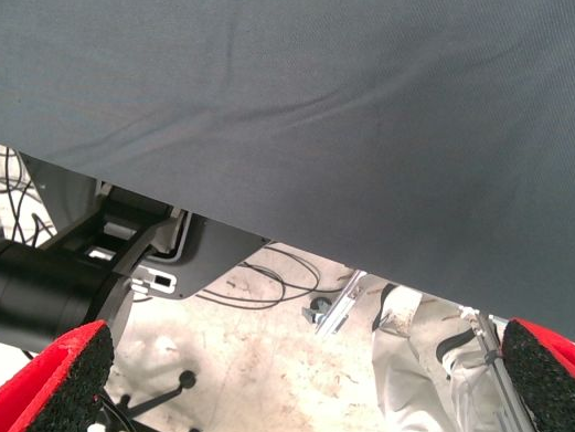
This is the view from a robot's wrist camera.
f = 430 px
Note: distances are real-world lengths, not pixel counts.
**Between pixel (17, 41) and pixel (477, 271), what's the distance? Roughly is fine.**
27 cm

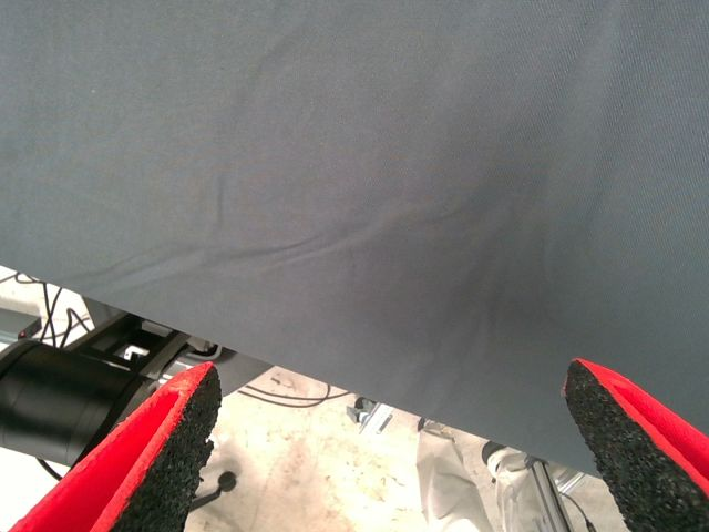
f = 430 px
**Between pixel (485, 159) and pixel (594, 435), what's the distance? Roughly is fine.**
15 cm

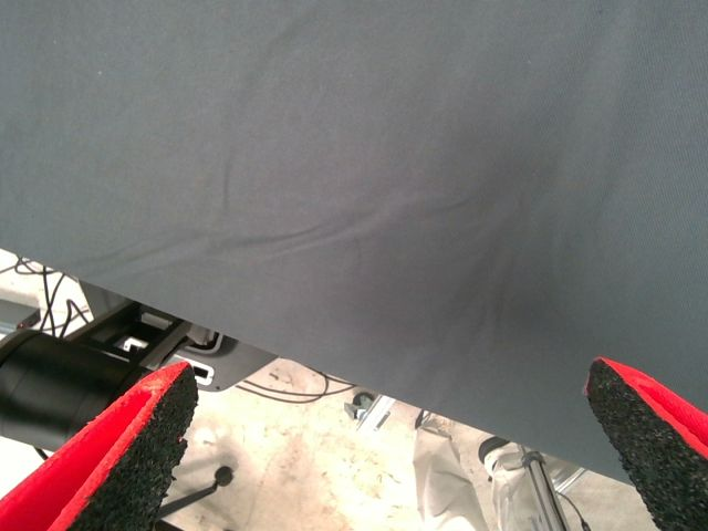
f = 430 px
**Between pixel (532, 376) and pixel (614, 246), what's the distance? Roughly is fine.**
9 cm

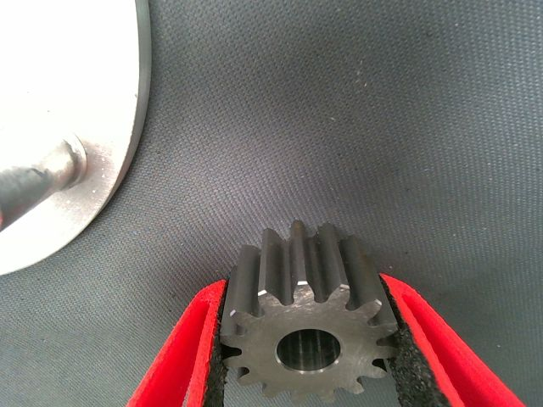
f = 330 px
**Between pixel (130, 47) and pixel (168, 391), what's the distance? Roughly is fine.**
7 cm

